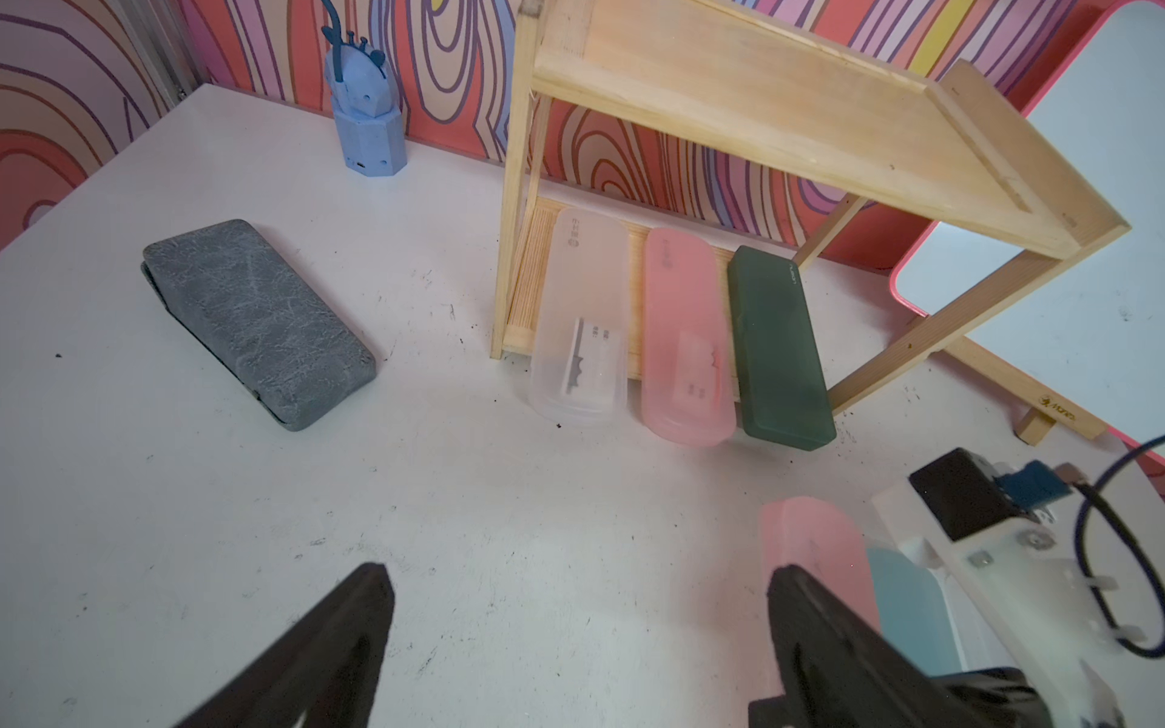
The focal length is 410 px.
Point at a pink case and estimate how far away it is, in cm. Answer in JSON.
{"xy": [689, 411], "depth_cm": 31.7}
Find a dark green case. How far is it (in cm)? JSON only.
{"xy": [786, 411], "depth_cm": 33.1}
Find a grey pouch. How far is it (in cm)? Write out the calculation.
Position in the image: (232, 292)
Endpoints: (179, 235), (336, 403)
Apparent size = sqrt((336 - 179)**2 + (403 - 235)**2) = 230 px
Physical size ~ 16.2 cm
Depth = focal length * physical size / apparent size = 410 * 16.2 / 230 = 28.9 cm
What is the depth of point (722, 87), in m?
0.211
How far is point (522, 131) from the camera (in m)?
0.191
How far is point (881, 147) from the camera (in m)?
0.221
